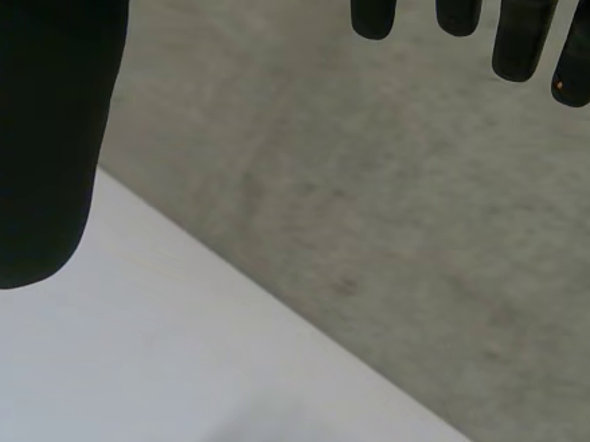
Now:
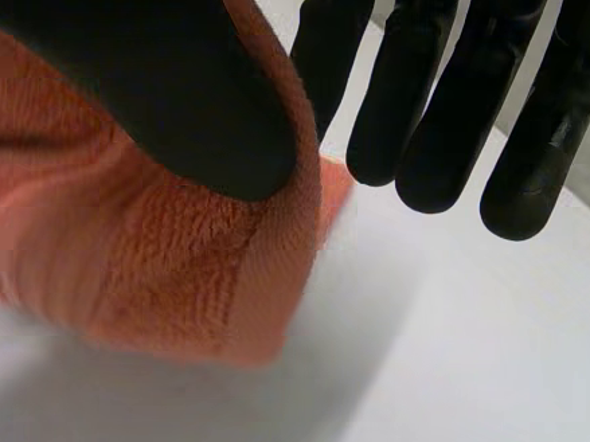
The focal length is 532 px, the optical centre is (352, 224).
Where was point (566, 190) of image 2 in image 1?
[462, 438]
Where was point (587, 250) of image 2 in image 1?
out of view
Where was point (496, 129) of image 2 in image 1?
[391, 385]
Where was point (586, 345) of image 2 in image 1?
out of view
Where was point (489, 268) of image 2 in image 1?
out of view
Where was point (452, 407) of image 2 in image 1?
out of view
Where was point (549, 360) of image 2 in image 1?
out of view
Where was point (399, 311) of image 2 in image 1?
out of view
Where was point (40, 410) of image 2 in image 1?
out of view
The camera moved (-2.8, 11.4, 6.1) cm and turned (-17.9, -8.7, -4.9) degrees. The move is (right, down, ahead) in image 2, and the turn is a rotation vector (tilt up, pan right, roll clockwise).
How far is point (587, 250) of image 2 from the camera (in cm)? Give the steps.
Same point in image 1: out of view, so can't triangulate
Estimated depth ≈ 51.3 cm
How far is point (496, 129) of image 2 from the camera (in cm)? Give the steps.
Same point in image 1: (391, 385)
Lens distortion: small
With the camera's turn undone = (391, 385) rotated by (17.9, 8.7, 4.9) degrees = (464, 222)
Parallax in y = 222 - 129 = 93 px
Pixels from centre = 222 - 224 = -2 px
Depth = (focal length · move down - pixels from centre · move ahead) / parallax = (532 · 11.4 - (-2) · 6.1) / 93 = (6064.8 - (-12.2)) / 93 = 6077 / 93 = 65.3 cm
